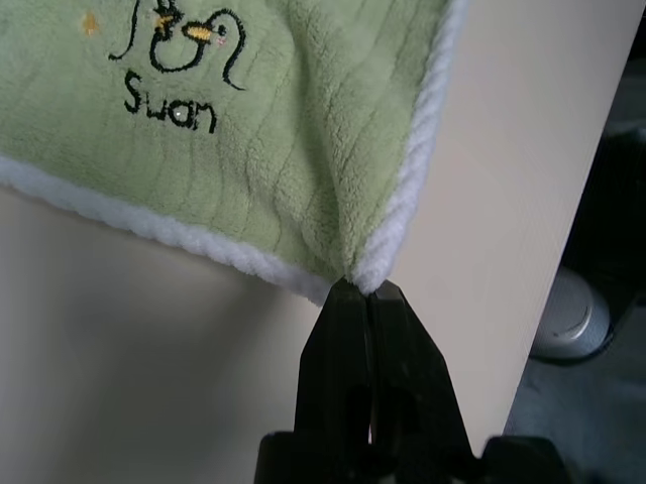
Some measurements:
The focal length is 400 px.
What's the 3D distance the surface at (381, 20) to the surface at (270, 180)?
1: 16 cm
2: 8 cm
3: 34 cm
2
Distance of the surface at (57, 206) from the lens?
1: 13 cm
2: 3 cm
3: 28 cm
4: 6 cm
1
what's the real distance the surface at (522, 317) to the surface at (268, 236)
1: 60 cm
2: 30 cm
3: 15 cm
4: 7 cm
3
